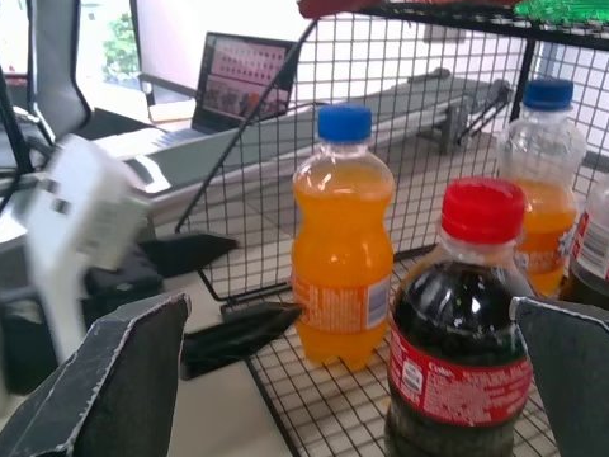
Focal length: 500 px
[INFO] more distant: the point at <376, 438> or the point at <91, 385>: The point at <376, 438>
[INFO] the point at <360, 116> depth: 275 mm
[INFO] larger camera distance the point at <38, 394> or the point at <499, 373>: The point at <499, 373>
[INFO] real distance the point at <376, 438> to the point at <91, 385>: 242 mm
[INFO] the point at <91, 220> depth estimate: 183 mm
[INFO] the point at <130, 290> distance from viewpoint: 221 mm
